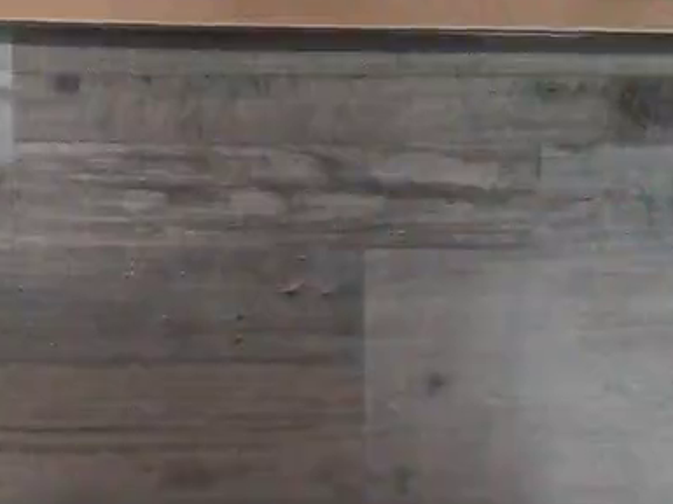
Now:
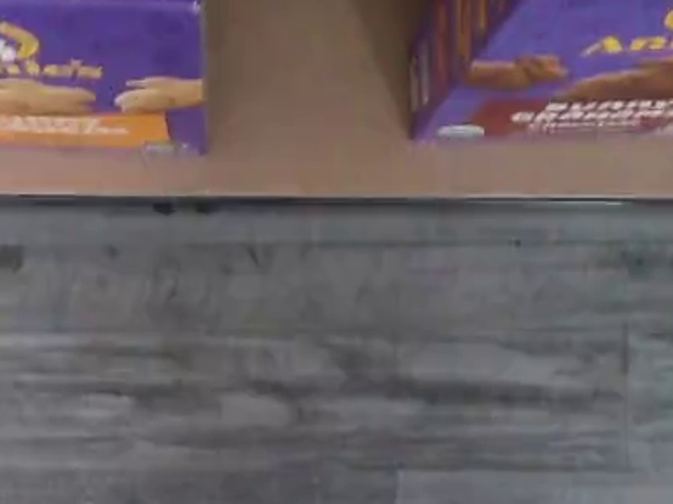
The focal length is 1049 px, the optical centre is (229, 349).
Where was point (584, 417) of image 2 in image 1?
[506, 208]
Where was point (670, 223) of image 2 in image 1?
[574, 60]
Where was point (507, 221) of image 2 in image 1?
[451, 57]
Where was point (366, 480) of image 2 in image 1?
[341, 256]
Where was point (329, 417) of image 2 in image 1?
[313, 208]
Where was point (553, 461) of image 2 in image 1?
[482, 241]
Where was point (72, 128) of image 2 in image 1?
out of view
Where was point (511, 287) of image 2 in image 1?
[453, 109]
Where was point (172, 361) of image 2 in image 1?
[193, 164]
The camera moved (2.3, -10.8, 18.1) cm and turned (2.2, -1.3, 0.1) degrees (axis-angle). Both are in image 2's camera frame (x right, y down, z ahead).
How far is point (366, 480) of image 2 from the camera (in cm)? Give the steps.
Match in image 1: (341, 256)
Lens distortion: small
With the camera's turn undone = (341, 256) rotated by (-2.2, 1.3, -0.1) degrees = (365, 296)
Parallax in y = 296 − 480 = -184 px
Pixels from centre = 296 − 349 = -53 px
Depth = (focal length × move down − pixels from centre × move ahead) ÷ parallax = (1049 × (-10.8) − (-53) × 18.1) ÷ (-184) = (-11329.2 − (-959.3)) ÷ (-184) = -10369.9 ÷ (-184) = 56.4 cm
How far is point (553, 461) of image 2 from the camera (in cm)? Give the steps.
Match in image 1: (482, 241)
Lens distortion: small
With the camera's turn undone = (482, 241) rotated by (-2.2, 1.3, -0.1) degrees = (506, 281)
Parallax in y = 281 − 461 = -180 px
Pixels from centre = 281 − 349 = -68 px
Depth = (focal length × move down − pixels from centre × move ahead) ÷ parallax = (1049 × (-10.8) − (-68) × 18.1) ÷ (-180) = (-11329.2 − (-1230.8)) ÷ (-180) = -10098.4 ÷ (-180) = 56.1 cm
